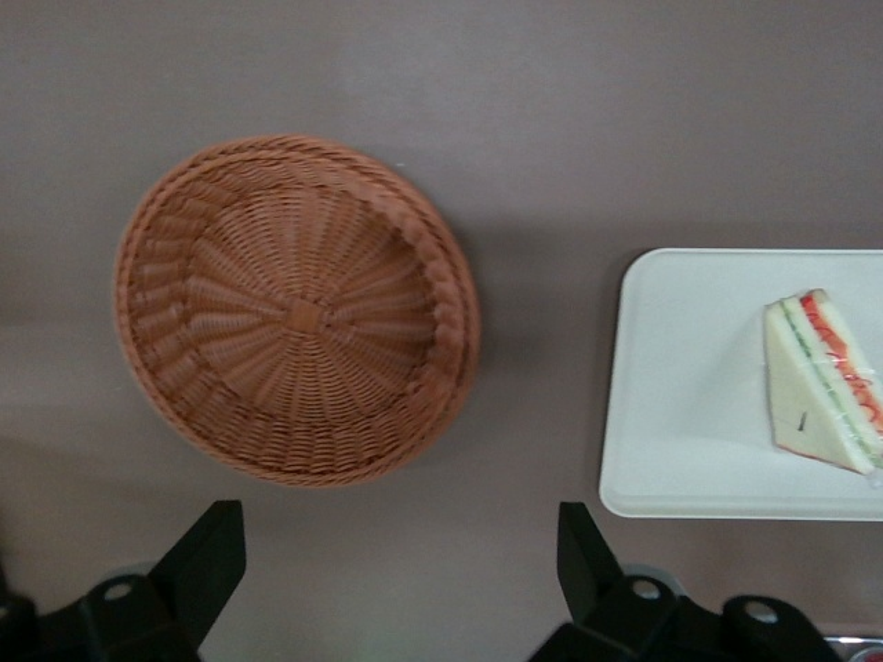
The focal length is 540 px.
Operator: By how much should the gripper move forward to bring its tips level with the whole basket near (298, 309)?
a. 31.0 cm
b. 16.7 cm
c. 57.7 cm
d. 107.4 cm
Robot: a
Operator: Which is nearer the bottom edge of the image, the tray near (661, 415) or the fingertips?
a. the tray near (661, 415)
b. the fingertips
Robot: b
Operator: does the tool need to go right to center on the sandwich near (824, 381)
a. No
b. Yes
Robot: b
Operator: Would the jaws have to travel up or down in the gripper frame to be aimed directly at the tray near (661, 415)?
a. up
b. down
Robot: b
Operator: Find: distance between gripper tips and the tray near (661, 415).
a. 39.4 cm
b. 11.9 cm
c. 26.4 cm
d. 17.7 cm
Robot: a
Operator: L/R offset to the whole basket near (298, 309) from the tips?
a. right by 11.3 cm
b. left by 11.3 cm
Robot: b
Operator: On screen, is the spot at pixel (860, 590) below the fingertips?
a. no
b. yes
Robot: b
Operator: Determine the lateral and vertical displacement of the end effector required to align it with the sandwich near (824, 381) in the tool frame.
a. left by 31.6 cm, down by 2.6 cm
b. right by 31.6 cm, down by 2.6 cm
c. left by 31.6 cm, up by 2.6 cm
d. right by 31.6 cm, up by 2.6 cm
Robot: b
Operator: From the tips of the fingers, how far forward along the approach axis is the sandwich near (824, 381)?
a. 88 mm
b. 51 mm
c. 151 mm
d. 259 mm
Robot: d
